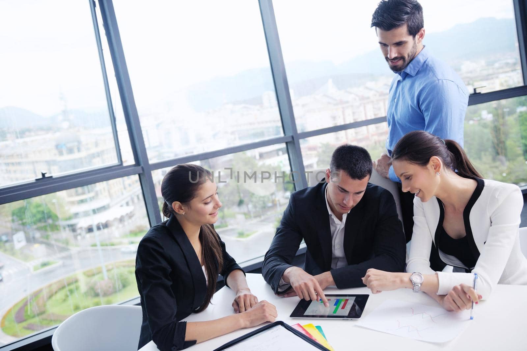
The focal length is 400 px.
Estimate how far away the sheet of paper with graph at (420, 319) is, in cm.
131.2
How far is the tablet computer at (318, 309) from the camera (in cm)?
149.2
